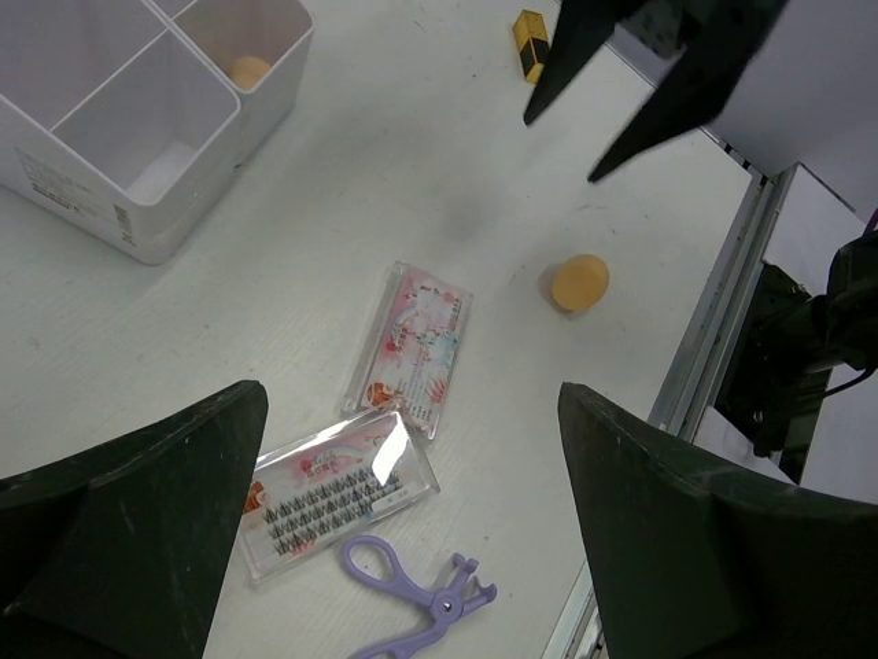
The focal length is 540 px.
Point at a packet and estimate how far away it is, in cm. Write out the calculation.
Location: (331, 492)
Edge pixels: (305, 437), (351, 535)
Size in pixels = sqrt((351 - 305)^2 + (535 - 437)^2) = 108 px
Physical size ≈ 6.2 cm
Distance = focal length * physical size / size in pixels = 540 * 6.2 / 108 = 31.0 cm
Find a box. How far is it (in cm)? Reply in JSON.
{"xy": [139, 221], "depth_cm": 28.4}
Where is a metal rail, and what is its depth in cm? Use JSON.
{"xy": [714, 316], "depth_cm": 50.7}
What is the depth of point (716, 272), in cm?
53.3
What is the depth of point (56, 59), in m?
0.299
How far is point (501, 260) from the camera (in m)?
0.437
